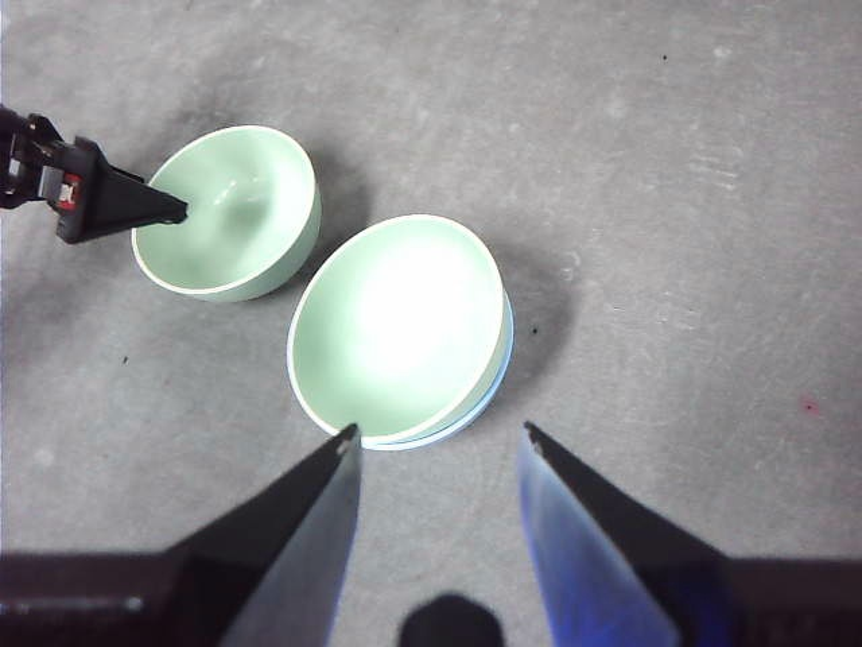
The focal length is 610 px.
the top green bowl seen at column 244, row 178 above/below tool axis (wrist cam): Up 5 millimeters.
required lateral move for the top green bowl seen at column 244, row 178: Left.
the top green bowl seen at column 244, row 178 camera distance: 472 millimeters.
